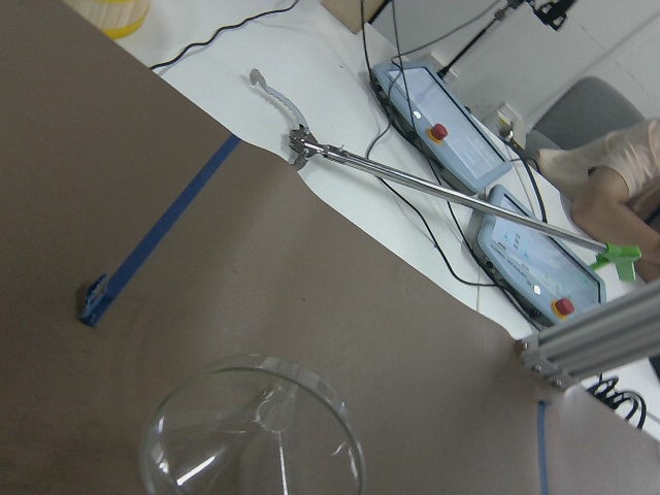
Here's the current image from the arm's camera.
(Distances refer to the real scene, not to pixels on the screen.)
Straight-line distance, the point at [499, 298] to the point at [331, 344]: 450 mm.
Looking at the point at [76, 244] and the point at [512, 357], the camera sits closer to the point at [76, 244].
The depth gap between the point at [331, 344] and the farther point at [499, 298] is 366 mm.
Along the camera's viewing axis, the point at [520, 70] is 2157 mm out.
The camera is separated from the point at [106, 294] by 298 mm.
Looking through the camera, the point at [308, 223] is about 433 mm away.
distance from the point at [76, 244] to the point at [308, 223] is roughly 193 mm
